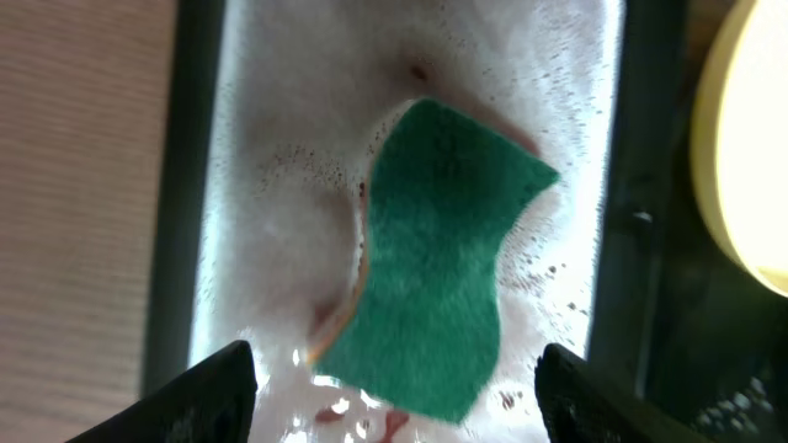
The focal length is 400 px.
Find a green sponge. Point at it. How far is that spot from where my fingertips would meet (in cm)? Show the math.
Where the fingertips would meet: pixel (393, 364), depth ~ 9.5 cm
Green sponge: pixel (456, 179), depth ~ 15.7 cm
Ahead = object depth - fingertip depth = 15.7 - 9.5 = 6.2 cm
Right of the fingertips ~ 2.4 cm
Down from the fingertips ~ -5.1 cm
Distance = sqrt(ahead**2 + right**2 + down**2) = sqrt(6.2**2 + 2.4**2 + (-5.1)**2) = 8.4 cm
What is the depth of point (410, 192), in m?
0.156
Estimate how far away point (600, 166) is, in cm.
18.9
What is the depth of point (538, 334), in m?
0.188
